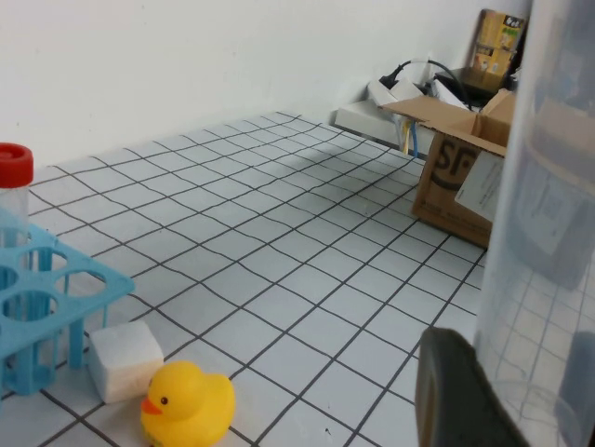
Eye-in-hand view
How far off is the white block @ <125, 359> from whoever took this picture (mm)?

303mm

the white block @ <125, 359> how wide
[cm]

4.2cm

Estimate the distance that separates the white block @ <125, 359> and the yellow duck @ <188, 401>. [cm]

4.8cm

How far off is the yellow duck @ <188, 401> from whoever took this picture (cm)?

27.8cm

